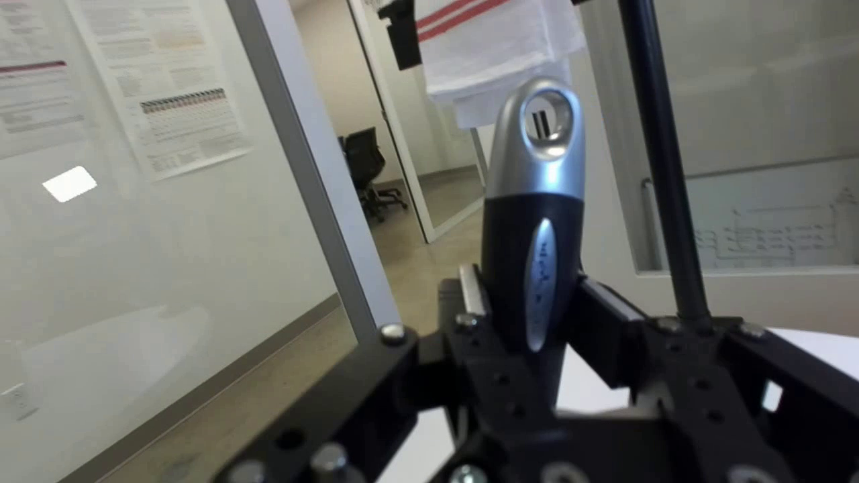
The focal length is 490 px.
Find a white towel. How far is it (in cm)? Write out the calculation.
Location: (496, 42)
Opposite edges: (423, 64), (568, 64)
Apparent span = 568 - 423 = 145 px
Actual span ≈ 15.4 cm
Depth = focal length × actual span / apparent span = 490 × 15.4 / 145 = 52.0 cm
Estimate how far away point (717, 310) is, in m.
1.603
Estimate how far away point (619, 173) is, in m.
1.615
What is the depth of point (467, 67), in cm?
51.8
